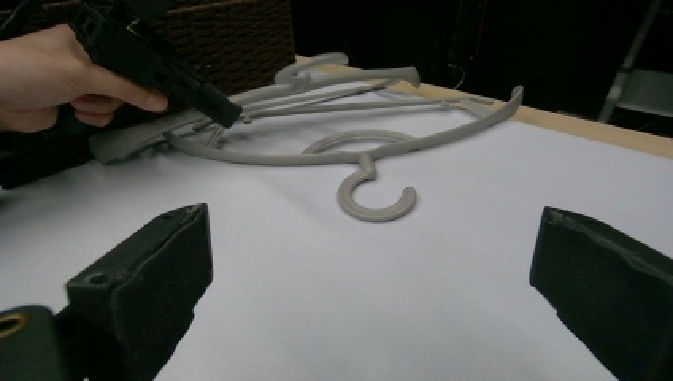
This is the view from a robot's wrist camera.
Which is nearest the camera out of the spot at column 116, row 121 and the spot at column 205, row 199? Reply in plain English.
Comparing how far the spot at column 116, row 121 and the spot at column 205, row 199 are from the camera, the nearer is the spot at column 205, row 199.
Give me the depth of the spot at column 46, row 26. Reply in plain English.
The spot at column 46, row 26 sits 31.8cm from the camera.
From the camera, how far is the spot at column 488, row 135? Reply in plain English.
The image puts the spot at column 488, row 135 at a depth of 36.1cm.
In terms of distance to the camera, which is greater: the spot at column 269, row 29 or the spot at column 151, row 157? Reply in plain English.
Between the spot at column 269, row 29 and the spot at column 151, row 157, the more distant from the lens is the spot at column 269, row 29.
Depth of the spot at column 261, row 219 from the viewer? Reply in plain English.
Seen from the camera, the spot at column 261, row 219 lies at a depth of 28.0cm.
